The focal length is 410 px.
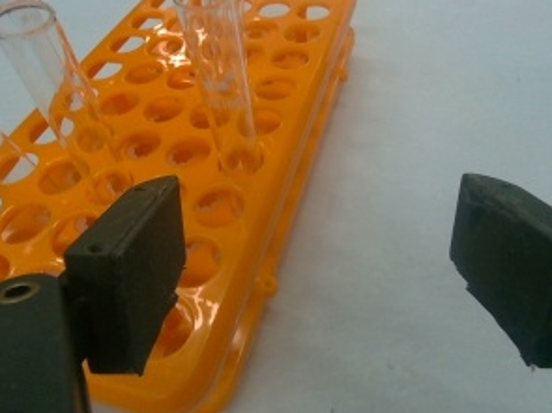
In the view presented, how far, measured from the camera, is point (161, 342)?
120mm

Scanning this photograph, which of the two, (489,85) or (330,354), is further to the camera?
(489,85)

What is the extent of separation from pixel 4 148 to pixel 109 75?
0.062 meters

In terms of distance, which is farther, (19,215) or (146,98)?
(146,98)

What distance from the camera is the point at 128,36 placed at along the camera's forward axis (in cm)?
21.9

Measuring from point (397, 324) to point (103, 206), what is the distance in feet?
0.394

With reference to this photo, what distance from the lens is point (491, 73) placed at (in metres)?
0.245

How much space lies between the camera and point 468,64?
0.828 feet

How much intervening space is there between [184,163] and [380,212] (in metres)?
0.093

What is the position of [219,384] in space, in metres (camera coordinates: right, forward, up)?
(-0.018, 0.133, -0.058)

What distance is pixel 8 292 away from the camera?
0.069 metres

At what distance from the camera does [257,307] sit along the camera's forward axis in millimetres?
148

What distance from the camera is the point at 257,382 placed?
152 mm

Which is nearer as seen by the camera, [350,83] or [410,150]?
[410,150]

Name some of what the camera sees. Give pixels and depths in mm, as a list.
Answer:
- orange rack (174, 141): 165 mm
- test tubes (216, 66): 120 mm

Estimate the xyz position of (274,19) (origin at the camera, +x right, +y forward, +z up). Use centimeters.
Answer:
(-0.1, 21.4, 9.9)

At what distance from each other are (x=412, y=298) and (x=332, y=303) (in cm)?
3.3

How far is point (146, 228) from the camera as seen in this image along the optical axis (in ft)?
0.262
